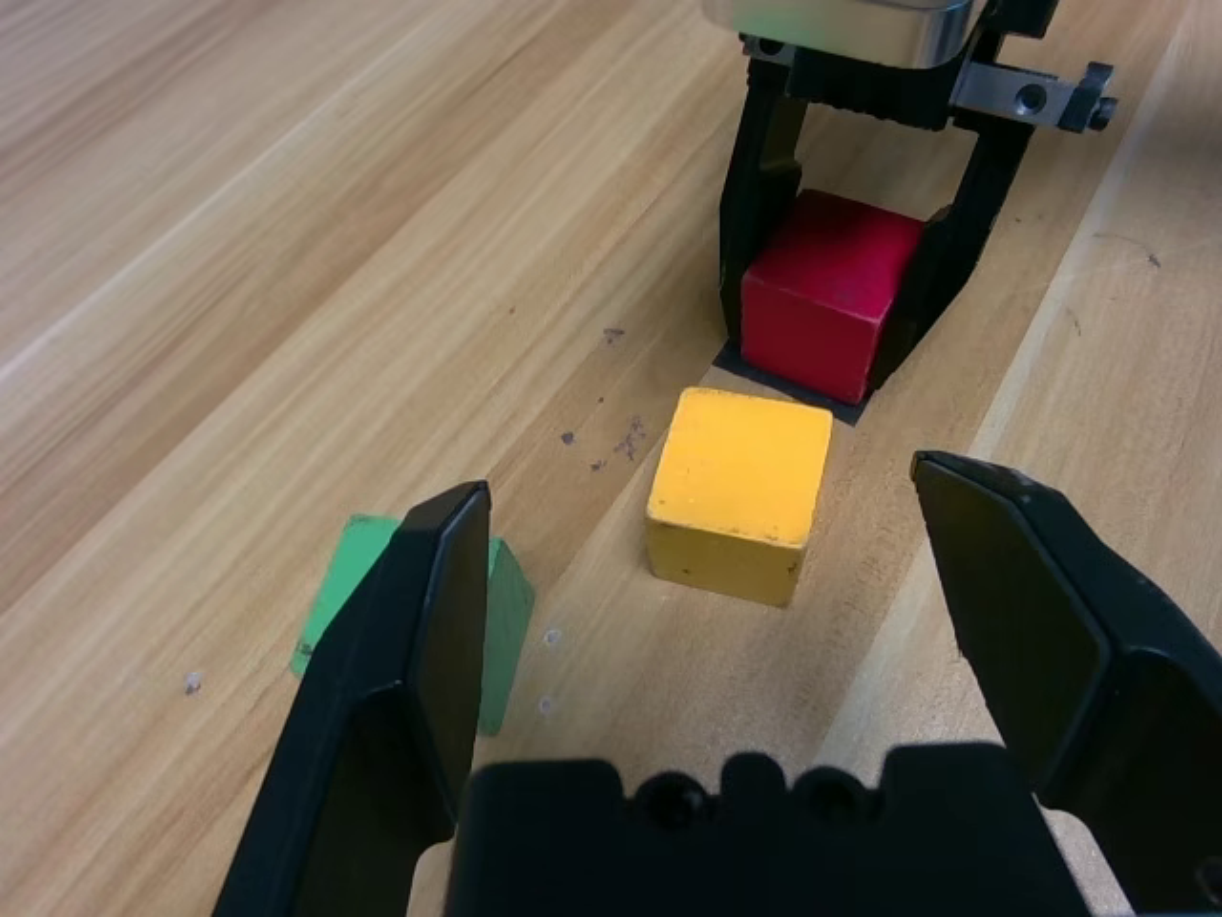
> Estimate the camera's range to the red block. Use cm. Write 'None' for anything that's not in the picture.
Looks like 20.8 centimeters.
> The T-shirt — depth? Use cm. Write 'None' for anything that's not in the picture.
None
